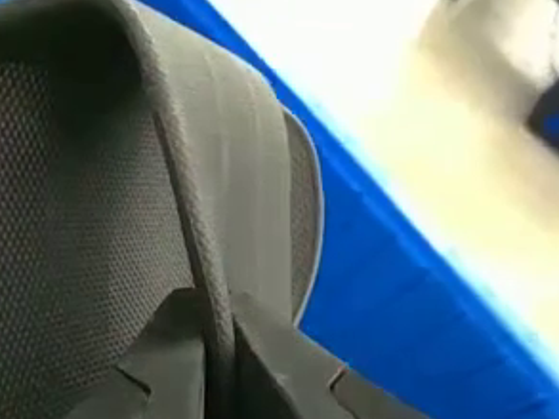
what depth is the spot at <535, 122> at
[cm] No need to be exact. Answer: Maybe 257 cm.
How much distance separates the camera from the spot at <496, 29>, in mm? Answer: The spot at <496, 29> sits about 2872 mm away.
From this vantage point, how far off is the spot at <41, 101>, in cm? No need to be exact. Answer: About 12 cm.
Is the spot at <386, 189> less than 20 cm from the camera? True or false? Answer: False.
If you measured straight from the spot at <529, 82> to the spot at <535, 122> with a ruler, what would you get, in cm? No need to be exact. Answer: Roughly 24 cm.
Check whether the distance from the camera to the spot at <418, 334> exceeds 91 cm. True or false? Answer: False.
